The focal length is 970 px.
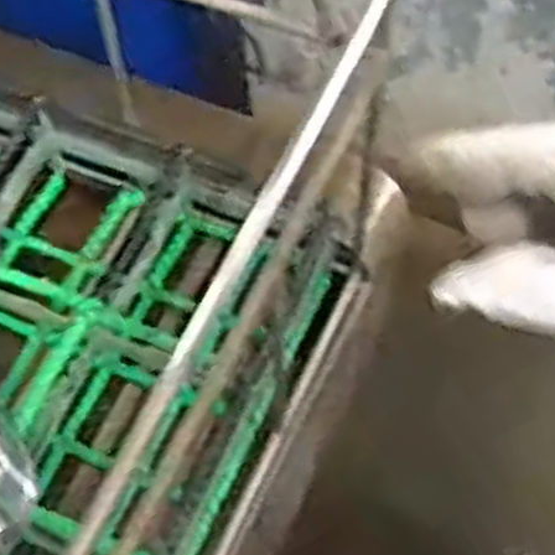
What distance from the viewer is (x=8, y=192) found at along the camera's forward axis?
0.874 metres

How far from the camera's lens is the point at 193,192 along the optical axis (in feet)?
2.823

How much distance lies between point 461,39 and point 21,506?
0.993 metres

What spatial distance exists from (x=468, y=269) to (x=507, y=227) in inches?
2.05

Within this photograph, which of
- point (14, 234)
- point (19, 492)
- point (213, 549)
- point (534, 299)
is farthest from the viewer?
point (14, 234)

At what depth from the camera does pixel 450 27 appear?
137.7 centimetres

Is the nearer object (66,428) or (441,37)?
(66,428)

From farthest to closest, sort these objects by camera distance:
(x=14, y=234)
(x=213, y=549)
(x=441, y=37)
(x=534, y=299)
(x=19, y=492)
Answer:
(x=441, y=37)
(x=14, y=234)
(x=213, y=549)
(x=19, y=492)
(x=534, y=299)

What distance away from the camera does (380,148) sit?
1.575 metres

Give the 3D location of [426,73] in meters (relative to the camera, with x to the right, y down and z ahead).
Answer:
(0.217, -0.292, 1.449)

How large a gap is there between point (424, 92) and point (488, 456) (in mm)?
567

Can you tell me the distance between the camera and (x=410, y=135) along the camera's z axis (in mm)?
1535

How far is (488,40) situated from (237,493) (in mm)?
847

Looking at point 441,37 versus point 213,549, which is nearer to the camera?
point 213,549

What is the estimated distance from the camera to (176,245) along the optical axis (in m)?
0.856

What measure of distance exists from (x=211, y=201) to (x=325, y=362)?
174 mm

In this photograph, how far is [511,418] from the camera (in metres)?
1.470

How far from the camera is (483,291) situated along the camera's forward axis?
36.7 cm

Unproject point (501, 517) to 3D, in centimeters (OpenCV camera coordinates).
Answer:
(35.6, 38.1, 150.4)

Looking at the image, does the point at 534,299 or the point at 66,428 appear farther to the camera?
the point at 66,428

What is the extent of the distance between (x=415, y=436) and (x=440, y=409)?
0.065 meters

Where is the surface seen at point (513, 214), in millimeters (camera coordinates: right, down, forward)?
(99, -26, 410)

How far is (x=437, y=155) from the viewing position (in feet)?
1.279
